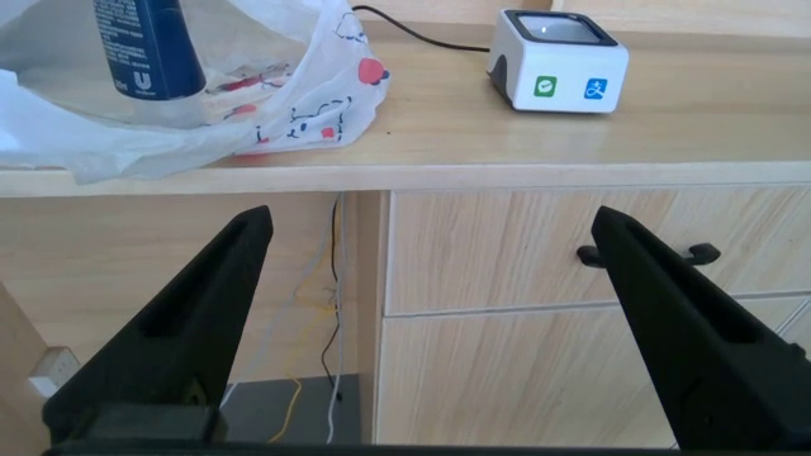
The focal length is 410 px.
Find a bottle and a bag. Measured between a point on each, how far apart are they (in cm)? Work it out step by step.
Bottle: pixel (153, 62), depth ≈ 27.1 cm
Bag: pixel (283, 109), depth ≈ 26.4 cm
Gap in the image plane ≈ 9.3 cm
Depth gap = 27.1 - 26.4 = 0.7 cm
Total distance = sqrt(gap in the image plane^2 + depth gap^2) = sqrt(9.3^2 + 0.7^2) = 9.3 cm
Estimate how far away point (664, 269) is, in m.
0.10
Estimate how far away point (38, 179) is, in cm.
26.6
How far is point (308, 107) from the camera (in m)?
0.28
